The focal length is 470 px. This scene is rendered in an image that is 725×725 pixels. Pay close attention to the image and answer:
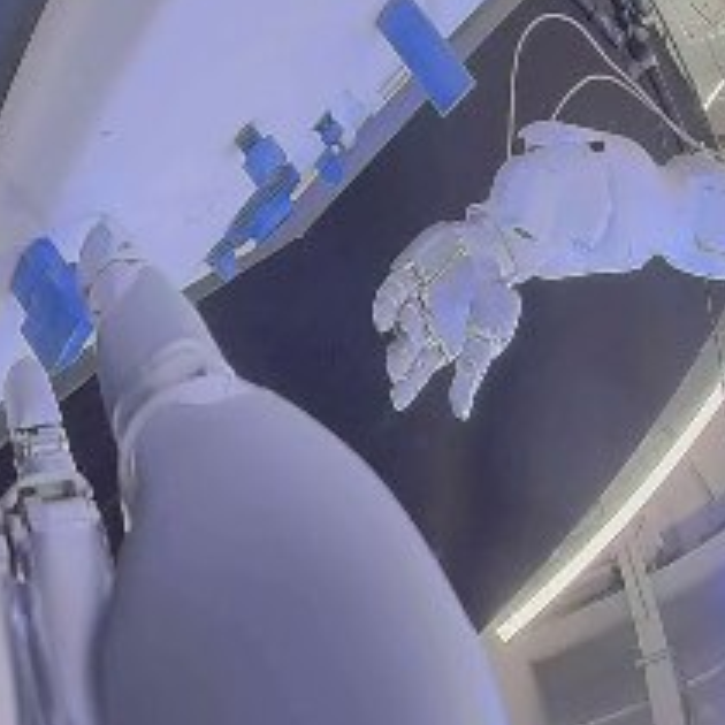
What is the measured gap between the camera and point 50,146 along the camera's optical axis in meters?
0.074

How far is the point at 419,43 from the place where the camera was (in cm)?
16.0

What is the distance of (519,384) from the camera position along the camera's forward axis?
4.100 ft

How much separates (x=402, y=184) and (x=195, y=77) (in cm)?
80.9

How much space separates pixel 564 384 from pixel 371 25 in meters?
1.239

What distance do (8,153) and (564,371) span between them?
1.336m

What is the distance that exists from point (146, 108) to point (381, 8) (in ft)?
0.342

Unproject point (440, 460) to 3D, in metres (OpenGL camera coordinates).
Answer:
(0.213, -0.202, -1.275)

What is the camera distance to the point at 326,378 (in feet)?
3.804

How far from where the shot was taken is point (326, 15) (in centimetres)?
12.7

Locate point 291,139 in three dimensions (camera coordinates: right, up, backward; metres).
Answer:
(-0.034, 0.100, -0.256)

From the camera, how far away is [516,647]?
99.12 inches

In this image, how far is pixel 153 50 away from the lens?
74mm

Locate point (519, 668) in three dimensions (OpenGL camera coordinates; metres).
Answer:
(0.974, -1.281, -2.438)

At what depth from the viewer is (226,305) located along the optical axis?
1061mm

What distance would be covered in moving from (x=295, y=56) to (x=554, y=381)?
1248 mm

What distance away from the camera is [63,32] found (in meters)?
0.065

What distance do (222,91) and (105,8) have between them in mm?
49
